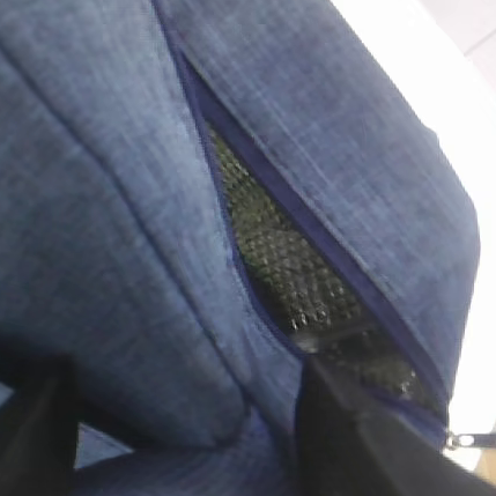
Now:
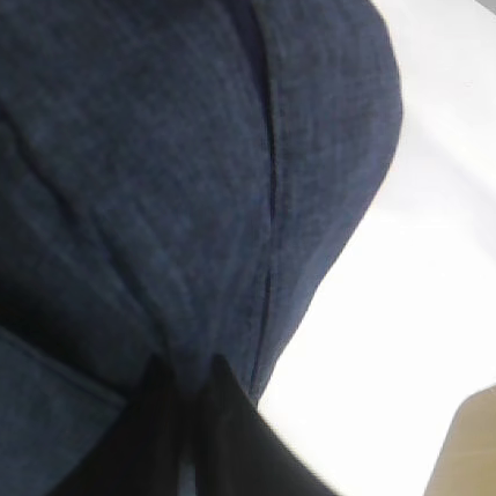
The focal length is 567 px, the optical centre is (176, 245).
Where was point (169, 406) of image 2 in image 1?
on the gripper
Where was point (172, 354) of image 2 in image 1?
moved
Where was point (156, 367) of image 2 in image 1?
on the gripper
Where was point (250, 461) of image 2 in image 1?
on the gripper
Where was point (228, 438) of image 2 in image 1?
on the gripper
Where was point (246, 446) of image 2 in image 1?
on the gripper
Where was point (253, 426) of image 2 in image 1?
on the gripper
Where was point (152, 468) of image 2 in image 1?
on the gripper
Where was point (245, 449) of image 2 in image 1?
on the gripper
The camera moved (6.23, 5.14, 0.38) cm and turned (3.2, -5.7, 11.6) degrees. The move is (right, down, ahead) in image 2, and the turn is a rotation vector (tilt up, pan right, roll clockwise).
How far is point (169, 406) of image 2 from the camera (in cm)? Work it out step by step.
Match in image 1: it moves with the camera, so can't triangulate
Depth by eye ≈ 9.4 cm
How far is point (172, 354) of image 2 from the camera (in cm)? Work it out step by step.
Match in image 1: it moved, so can't triangulate
Depth by eye ≈ 10.7 cm
